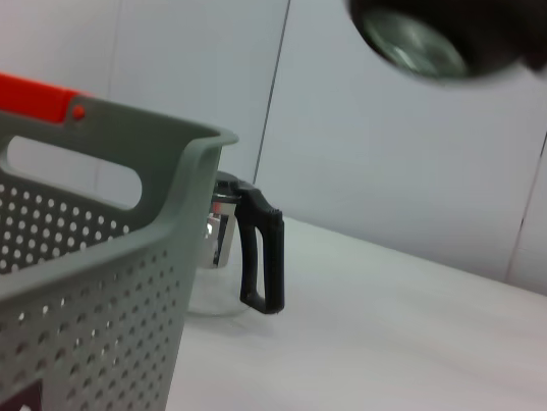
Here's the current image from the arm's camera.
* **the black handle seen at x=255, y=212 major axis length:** 4.2 inches
